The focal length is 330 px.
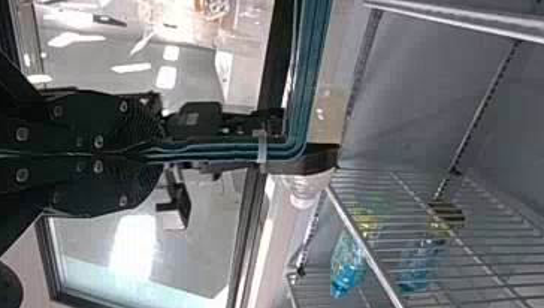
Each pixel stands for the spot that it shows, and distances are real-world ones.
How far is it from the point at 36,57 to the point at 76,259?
0.495 m

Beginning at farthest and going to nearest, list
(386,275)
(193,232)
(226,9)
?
(193,232) > (226,9) > (386,275)

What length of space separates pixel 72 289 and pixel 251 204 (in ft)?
1.961

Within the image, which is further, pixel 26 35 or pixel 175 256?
pixel 175 256

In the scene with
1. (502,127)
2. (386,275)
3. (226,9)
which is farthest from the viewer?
(502,127)

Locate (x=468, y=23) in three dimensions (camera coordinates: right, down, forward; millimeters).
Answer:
(166, -111, 275)

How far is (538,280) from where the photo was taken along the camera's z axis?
51.7 centimetres

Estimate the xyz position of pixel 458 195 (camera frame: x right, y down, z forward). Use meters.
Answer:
(0.386, 0.086, 0.679)

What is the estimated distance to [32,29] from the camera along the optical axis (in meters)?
0.557

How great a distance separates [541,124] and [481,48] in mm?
164

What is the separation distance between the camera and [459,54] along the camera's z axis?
1.834ft

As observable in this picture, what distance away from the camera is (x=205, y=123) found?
0.332 meters

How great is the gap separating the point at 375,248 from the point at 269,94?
33.0cm

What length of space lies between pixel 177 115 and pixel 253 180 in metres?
0.292

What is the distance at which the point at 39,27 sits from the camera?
557mm

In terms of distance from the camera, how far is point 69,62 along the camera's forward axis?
577 mm

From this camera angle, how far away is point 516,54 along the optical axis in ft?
1.884

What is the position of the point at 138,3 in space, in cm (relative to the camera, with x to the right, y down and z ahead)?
(-22.2, -24.9, 52.8)

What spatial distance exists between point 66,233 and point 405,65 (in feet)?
2.691

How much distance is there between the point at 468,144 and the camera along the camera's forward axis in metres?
0.651

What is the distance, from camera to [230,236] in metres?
0.734

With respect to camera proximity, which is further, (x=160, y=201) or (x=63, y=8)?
(x=63, y=8)

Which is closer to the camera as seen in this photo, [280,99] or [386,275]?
[386,275]
